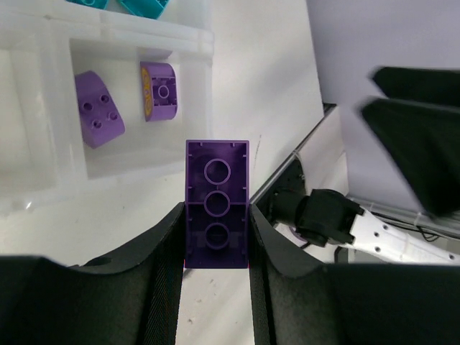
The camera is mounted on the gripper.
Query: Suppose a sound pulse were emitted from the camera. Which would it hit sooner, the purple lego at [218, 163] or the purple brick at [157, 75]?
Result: the purple lego
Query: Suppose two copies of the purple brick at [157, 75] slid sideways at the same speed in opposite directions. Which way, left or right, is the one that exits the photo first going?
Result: left
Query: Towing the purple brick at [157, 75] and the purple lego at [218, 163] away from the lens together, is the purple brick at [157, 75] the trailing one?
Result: no
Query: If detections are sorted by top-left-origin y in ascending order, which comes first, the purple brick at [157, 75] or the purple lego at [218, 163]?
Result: the purple brick
